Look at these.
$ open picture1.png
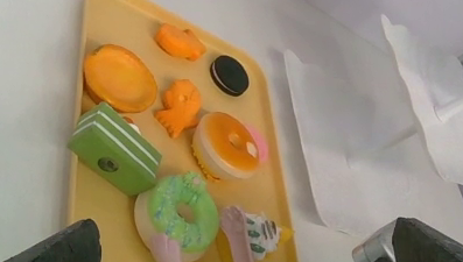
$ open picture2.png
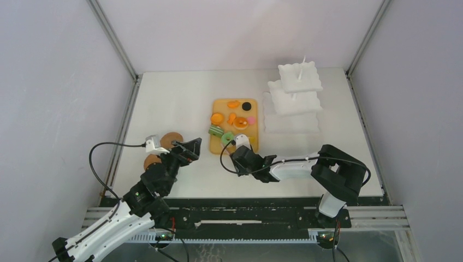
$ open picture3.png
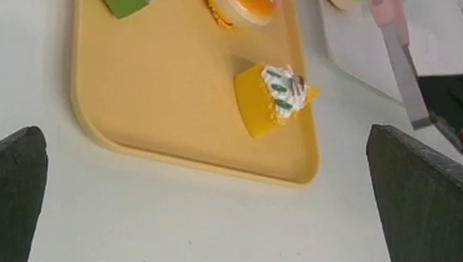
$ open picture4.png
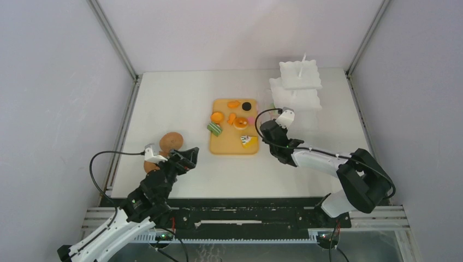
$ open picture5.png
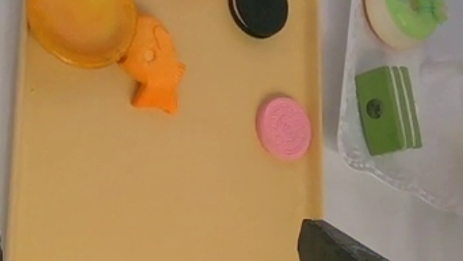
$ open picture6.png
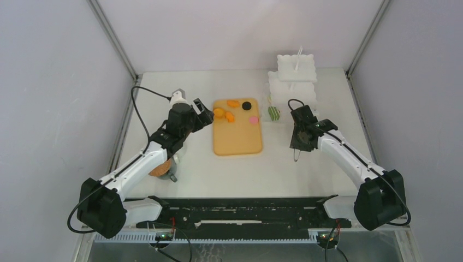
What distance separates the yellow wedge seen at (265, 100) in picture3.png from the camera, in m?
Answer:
0.406
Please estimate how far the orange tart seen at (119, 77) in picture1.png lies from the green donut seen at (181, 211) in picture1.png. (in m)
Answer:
0.122
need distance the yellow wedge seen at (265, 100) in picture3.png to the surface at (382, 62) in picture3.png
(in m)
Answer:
0.264
